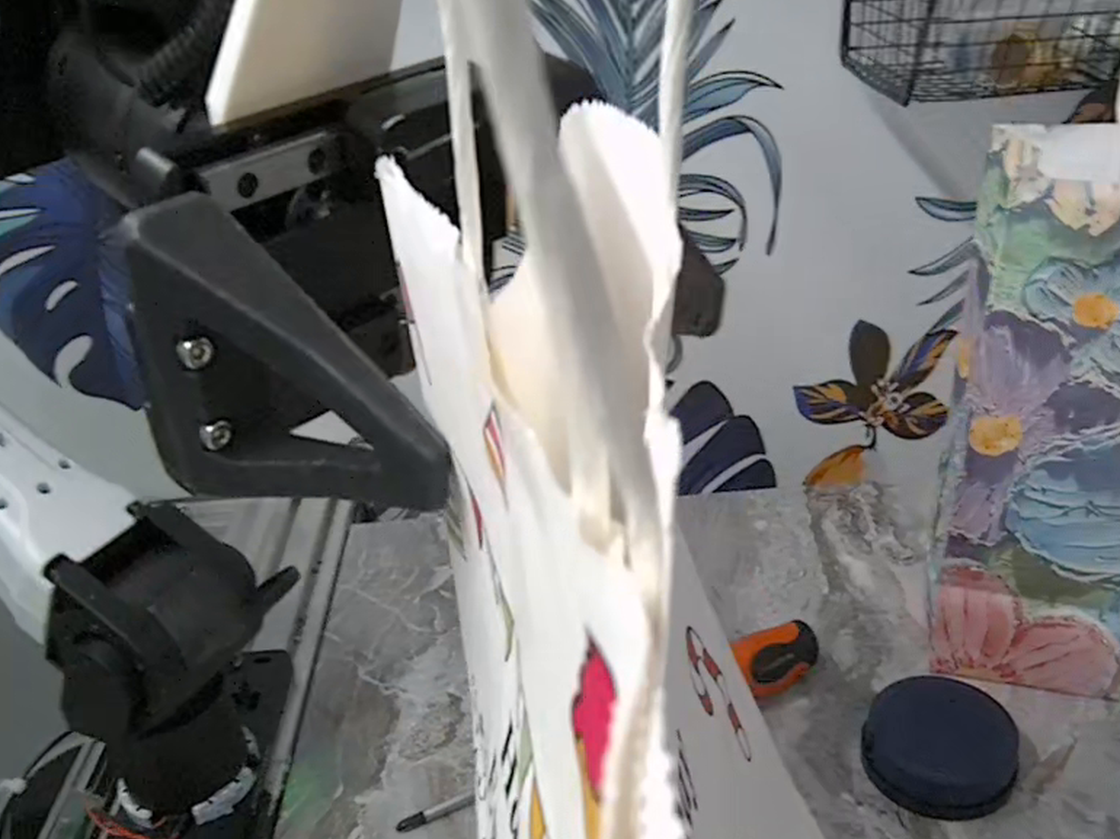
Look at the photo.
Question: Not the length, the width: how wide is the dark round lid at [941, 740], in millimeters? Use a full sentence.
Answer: The width of the dark round lid at [941, 740] is 80 millimeters.

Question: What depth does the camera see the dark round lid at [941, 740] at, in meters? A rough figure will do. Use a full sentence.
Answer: The distance between the lens and the dark round lid at [941, 740] is 0.52 meters.

